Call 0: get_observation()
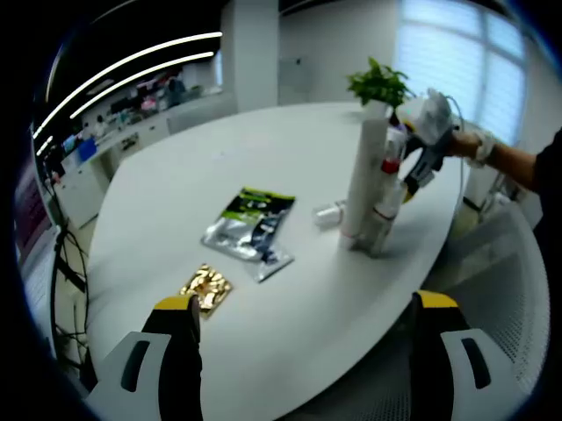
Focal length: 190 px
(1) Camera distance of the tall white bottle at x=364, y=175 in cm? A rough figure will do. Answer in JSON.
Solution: {"result_cm": 18}
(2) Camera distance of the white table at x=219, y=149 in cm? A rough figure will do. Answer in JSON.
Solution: {"result_cm": 55}
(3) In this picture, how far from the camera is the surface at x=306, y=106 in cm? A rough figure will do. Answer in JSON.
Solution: {"result_cm": 111}
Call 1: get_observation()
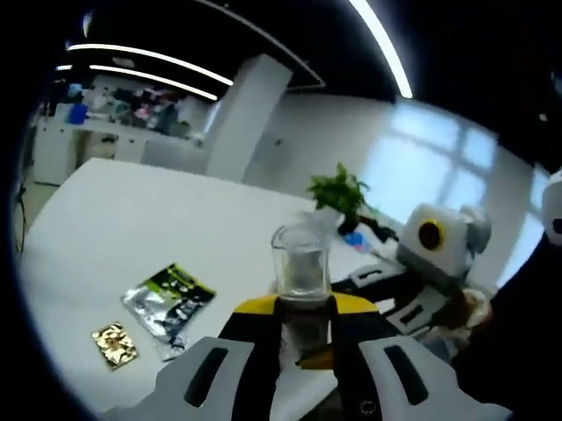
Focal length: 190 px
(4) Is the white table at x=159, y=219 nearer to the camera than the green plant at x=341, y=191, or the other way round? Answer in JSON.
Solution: {"result": "white table"}
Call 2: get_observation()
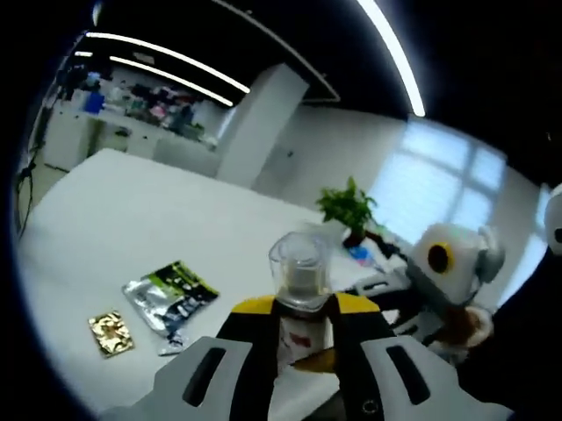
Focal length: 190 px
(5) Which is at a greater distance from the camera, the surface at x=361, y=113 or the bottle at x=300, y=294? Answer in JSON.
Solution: {"result": "surface at x=361, y=113"}
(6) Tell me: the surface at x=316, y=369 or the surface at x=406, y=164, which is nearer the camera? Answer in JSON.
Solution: {"result": "surface at x=316, y=369"}
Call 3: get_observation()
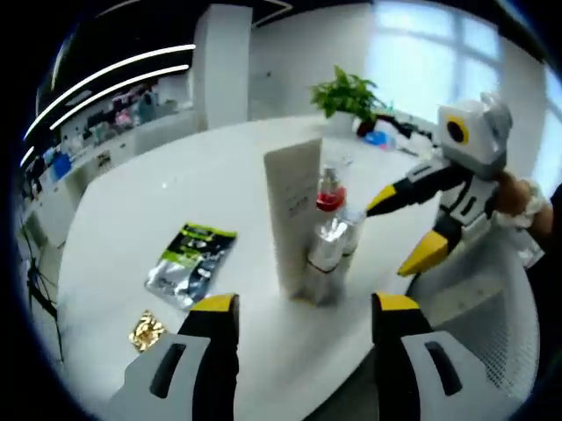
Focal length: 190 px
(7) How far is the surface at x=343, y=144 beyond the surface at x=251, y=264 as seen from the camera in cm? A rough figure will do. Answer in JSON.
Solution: {"result_cm": 51}
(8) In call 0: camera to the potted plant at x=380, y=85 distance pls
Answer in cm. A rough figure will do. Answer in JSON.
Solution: {"result_cm": 75}
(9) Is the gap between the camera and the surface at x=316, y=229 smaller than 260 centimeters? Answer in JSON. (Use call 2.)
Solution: {"result": true}
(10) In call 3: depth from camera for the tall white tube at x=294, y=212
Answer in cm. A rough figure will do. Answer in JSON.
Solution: {"result_cm": 14}
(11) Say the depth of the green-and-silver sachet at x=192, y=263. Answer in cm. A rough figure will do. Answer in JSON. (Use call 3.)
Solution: {"result_cm": 25}
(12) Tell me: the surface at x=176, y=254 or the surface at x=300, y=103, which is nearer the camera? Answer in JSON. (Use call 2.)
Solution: {"result": "surface at x=176, y=254"}
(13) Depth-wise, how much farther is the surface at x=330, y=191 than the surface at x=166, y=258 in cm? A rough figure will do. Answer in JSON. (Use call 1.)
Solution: {"result_cm": 75}
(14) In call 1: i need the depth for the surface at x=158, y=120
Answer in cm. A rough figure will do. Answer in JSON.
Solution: {"result_cm": 270}
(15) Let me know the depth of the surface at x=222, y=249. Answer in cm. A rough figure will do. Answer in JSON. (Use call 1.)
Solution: {"result_cm": 46}
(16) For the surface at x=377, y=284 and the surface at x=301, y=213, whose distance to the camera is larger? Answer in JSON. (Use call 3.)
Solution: {"result": "surface at x=377, y=284"}
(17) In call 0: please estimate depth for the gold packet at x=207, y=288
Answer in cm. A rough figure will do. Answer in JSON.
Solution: {"result_cm": 21}
